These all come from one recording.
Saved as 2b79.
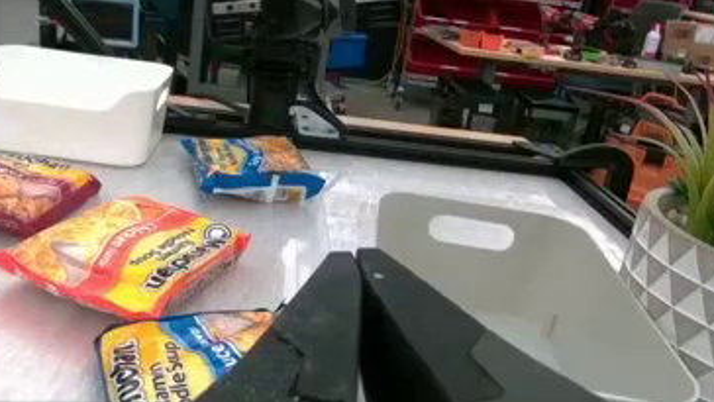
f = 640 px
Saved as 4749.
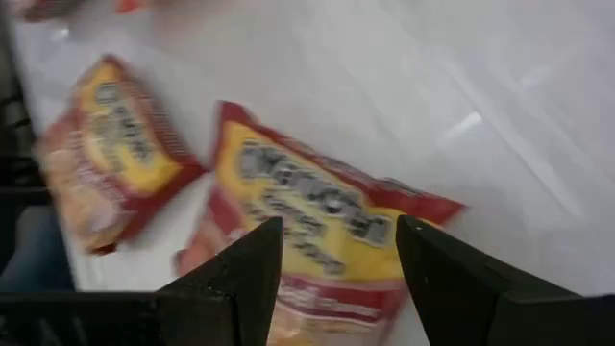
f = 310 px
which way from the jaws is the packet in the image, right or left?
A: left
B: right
A
